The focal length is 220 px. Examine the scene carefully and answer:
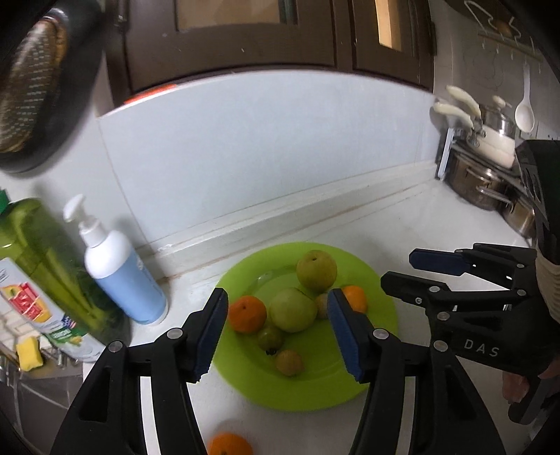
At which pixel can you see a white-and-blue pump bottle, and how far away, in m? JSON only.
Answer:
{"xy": [123, 277], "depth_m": 0.174}

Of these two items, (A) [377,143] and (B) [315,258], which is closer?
(B) [315,258]

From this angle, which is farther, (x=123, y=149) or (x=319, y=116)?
(x=319, y=116)

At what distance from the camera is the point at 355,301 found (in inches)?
8.58

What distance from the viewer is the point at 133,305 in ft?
0.643

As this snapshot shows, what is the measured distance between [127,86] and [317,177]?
32.8cm

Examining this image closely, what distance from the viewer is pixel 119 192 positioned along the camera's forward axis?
0.207 metres

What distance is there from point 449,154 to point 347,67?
1.266 ft

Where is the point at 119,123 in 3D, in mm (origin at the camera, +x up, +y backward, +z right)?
(126, -163, -174)

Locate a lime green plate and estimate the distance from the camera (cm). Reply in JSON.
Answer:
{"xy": [328, 379], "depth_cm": 17.3}

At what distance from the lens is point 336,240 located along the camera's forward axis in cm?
33.7

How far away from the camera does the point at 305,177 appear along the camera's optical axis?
12.87 inches

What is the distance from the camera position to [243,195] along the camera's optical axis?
298 millimetres

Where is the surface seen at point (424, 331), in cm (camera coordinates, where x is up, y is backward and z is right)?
(-11.7, -20.2, 18.2)

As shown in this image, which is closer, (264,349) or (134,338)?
(264,349)

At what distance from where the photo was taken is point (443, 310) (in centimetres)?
8.7

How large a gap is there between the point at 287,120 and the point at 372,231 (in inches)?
9.01

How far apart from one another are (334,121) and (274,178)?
0.423ft

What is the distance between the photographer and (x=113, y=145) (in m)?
0.174

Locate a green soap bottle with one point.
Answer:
[42, 266]
